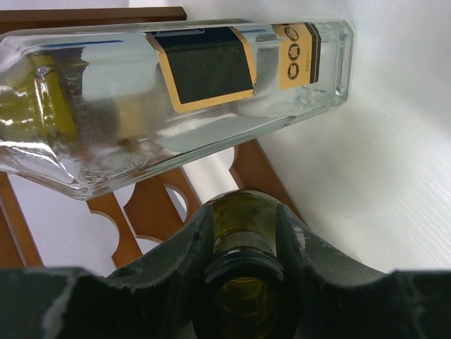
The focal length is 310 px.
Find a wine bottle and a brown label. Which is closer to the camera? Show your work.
Wine bottle: pixel (92, 106), depth ≈ 11.4 cm
Brown label: pixel (301, 42), depth ≈ 17.5 cm
Comparison: 11.4 < 17.5
Closer to the camera: wine bottle
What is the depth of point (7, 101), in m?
0.107
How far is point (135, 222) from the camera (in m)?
0.245
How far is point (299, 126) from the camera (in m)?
0.277
